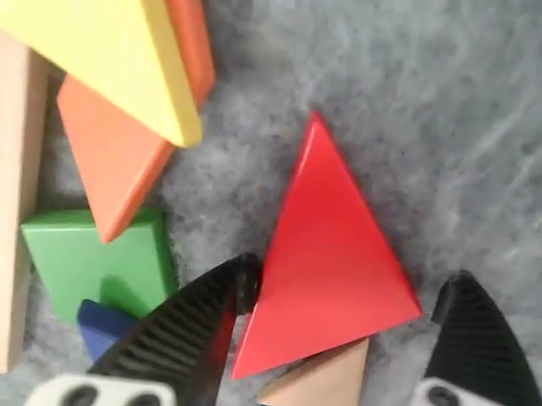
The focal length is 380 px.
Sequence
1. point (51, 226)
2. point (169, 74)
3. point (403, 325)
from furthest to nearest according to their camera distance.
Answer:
1. point (403, 325)
2. point (51, 226)
3. point (169, 74)

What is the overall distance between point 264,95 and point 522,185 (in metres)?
0.068

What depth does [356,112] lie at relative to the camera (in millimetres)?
90

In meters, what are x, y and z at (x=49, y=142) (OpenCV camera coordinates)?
(-0.057, -0.015, 0.101)

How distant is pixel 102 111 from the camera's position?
0.267ft

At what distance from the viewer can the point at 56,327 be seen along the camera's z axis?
136 mm

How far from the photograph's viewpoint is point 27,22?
71 mm

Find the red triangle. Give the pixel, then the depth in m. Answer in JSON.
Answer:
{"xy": [327, 254], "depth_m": 0.105}

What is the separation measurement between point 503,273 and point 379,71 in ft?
0.228

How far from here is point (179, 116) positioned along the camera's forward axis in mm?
70

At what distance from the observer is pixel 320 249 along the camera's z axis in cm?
10.5

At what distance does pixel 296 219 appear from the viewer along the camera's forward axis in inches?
3.97

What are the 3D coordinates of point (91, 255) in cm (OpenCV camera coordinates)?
(-4.8, 1.5, 10.5)

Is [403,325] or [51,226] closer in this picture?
[51,226]

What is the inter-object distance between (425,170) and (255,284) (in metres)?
0.055

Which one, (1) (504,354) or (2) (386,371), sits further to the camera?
(2) (386,371)

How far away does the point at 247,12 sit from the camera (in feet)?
0.268

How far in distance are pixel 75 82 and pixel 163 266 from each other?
2.06 inches
